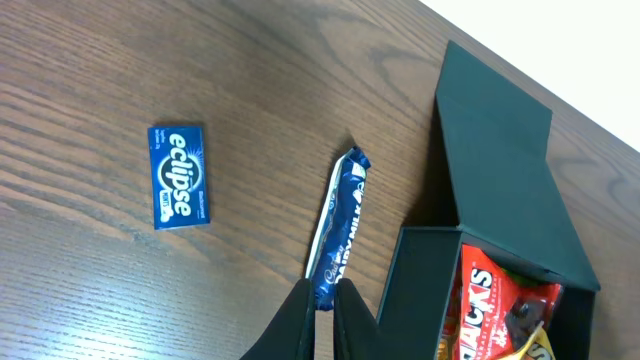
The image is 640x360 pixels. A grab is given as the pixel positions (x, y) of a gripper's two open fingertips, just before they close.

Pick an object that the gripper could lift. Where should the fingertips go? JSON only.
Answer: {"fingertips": [[137, 181], [217, 176]]}

